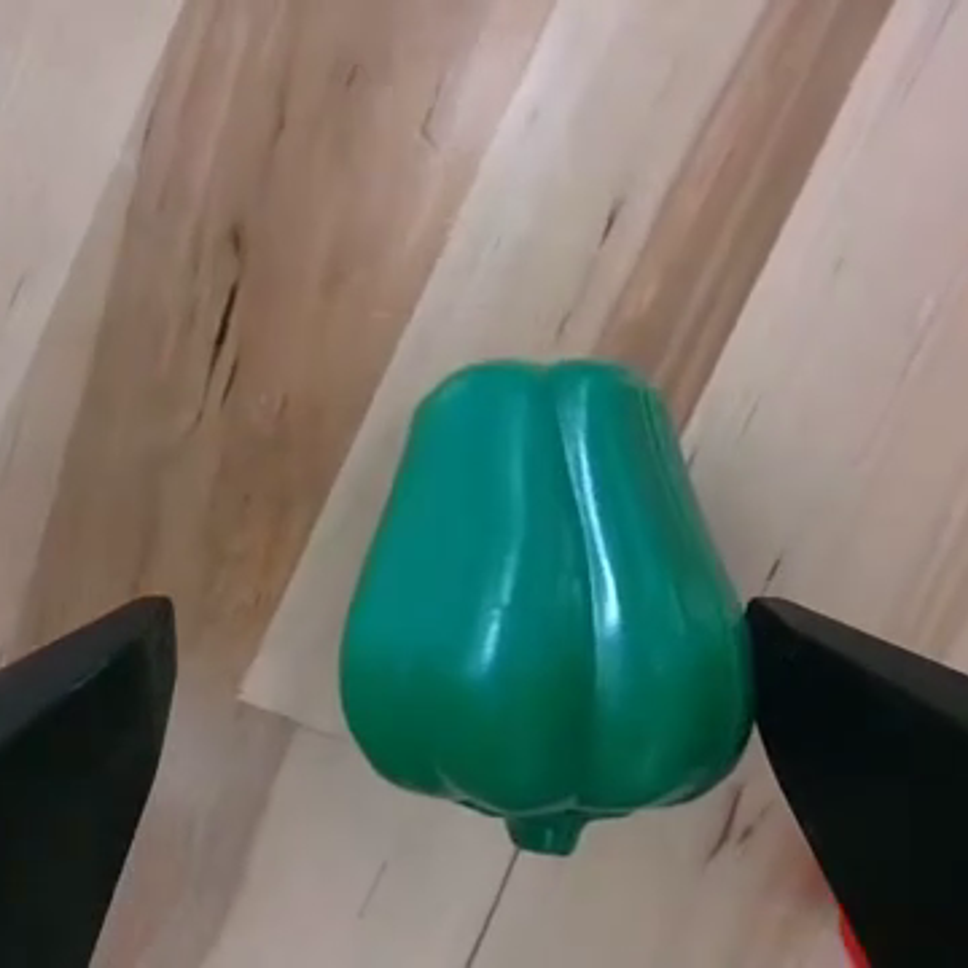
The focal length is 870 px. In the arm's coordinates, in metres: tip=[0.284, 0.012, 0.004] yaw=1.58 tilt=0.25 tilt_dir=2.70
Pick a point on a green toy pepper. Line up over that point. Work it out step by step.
Green toy pepper: at (541, 606)
Going straight down, the gripper lands at: (478, 644)
Offset right in the picture: about 0.004 m
Offset up in the picture: about 0.009 m
Picture right, in the arm's axes = (cos(yaw), sin(yaw)) = (cos(1.58), sin(1.58)) = (-0.009, 1.000)
Picture up, in the arm's axes = (-sin(yaw), cos(yaw)) = (-1.000, -0.009)
Move = offset right * picture right + offset up * picture up = 0.004 * (-0.009, 1.000) + 0.009 * (-1.000, -0.009) = (-0.009, 0.004) m
Target = tip + move = (0.284, 0.012) + (-0.009, 0.004) = (0.275, 0.016) m
Distance to move = sqrt((-0.009)^2 + 0.004^2) = 0.010 m
Lined up before moving (within 0.02 m)? 0.010 < 0.02, so yes
